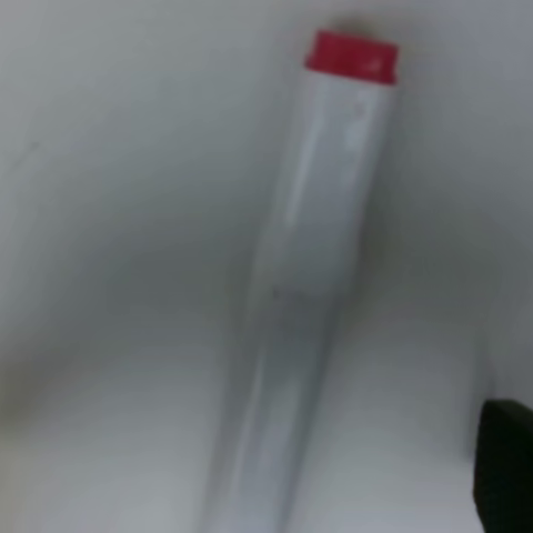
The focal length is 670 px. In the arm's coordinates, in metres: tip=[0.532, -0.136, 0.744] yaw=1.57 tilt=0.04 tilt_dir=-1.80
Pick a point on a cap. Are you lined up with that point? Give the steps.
Cap: at (365, 60)
Going straight down, the gripper lands at: (229, 387)
Gap right in the picture: about 0.021 m
Gap up in the picture: about 0.064 m
Picture right, in the arm's axes = (cos(yaw), sin(yaw)) = (cos(1.57), sin(1.57)) = (0.001, 1.000)
Picture up, in the arm's axes = (-sin(yaw), cos(yaw)) = (-1.000, 0.001)
Move = gap right * picture right + gap up * picture up = 0.021 * (0.001, 1.000) + 0.064 * (-1.000, 0.001) = (-0.064, 0.021) m
New position = tip + move = (0.532, -0.136) + (-0.064, 0.021) = (0.468, -0.115) m
Distance to move = sqrt((-0.064)^2 + 0.021^2) = 0.067 m
Lined up (within 0.02 m)? 0.067 >= 0.02, so no
